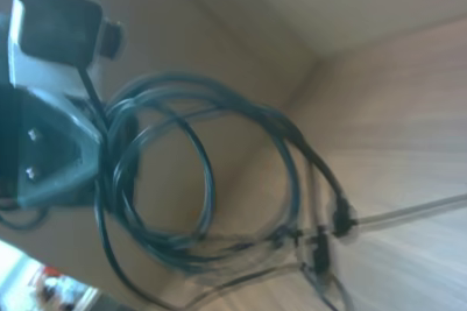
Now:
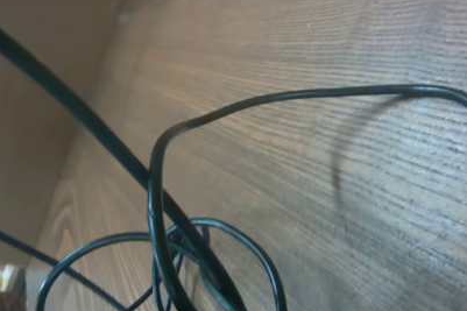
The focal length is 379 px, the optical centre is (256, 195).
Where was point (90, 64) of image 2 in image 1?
[231, 174]
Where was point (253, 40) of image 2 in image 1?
[402, 200]
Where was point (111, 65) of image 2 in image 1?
[255, 180]
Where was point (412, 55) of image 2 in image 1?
out of view
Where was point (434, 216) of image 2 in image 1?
out of view
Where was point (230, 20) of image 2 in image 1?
[382, 184]
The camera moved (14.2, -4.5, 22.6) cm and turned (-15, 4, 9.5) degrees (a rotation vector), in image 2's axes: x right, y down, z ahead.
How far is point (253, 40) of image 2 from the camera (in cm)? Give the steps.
Same point in image 1: (402, 200)
Lens distortion: small
Without the rotation = (402, 200) rotated by (15, -4, -9.5) degrees = (368, 78)
Shift in x = 368 - 253 = 115 px
Pixels from centre = 368 - 256 = 112 px
Depth = (focal length * move right - pixels from centre * move ahead) / shift = (379 * 14.2 - 112 * 22.6) / 115 = (5381.8 - 2531.2) / 115 = 2850.6 / 115 = 24.8 cm
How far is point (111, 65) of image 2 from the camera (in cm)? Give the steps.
Same point in image 1: (255, 180)
Lens distortion: small
Without the rotation = (255, 180) rotated by (15, -4, -9.5) degrees = (217, 80)
Shift in x = 217 - 111 = 106 px
Pixels from centre = 217 - 256 = -39 px
Depth = (focal length * move right - pixels from centre * move ahead) / shift = (379 * 14.2 - (-39) * 22.6) / 106 = (5381.8 - (-881.4)) / 106 = 6263.2 / 106 = 59.1 cm
